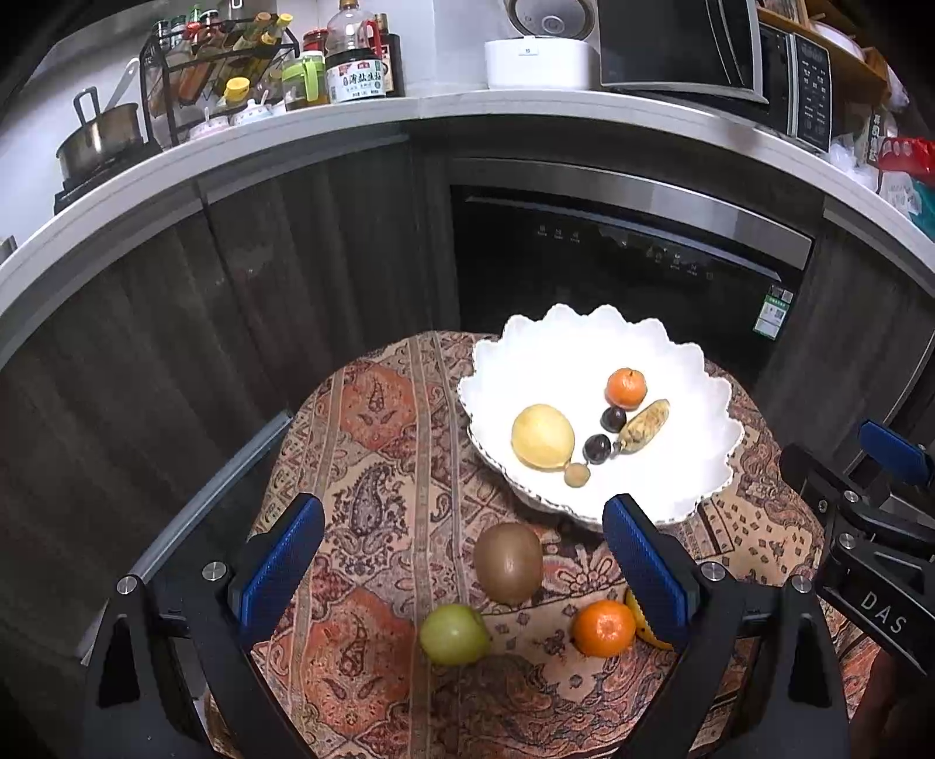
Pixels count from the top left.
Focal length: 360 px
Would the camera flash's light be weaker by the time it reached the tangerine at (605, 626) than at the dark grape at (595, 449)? no
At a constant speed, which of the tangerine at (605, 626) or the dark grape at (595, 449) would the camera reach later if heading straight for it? the dark grape
